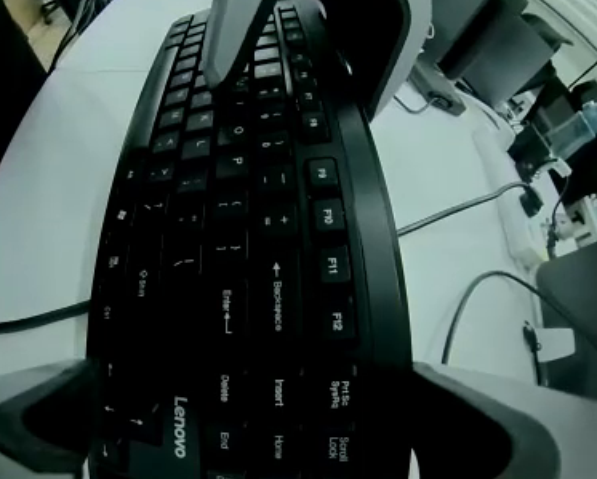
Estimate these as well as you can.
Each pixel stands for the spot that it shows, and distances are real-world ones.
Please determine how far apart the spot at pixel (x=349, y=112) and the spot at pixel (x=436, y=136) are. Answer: 0.263 m
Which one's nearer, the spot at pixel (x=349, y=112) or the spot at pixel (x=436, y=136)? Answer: The spot at pixel (x=349, y=112)
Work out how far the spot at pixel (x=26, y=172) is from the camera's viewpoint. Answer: 0.105 m
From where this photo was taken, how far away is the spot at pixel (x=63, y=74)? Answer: 0.143 m
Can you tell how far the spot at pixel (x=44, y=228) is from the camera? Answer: 0.102 m
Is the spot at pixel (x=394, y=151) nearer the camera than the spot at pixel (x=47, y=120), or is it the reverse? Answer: The spot at pixel (x=47, y=120)
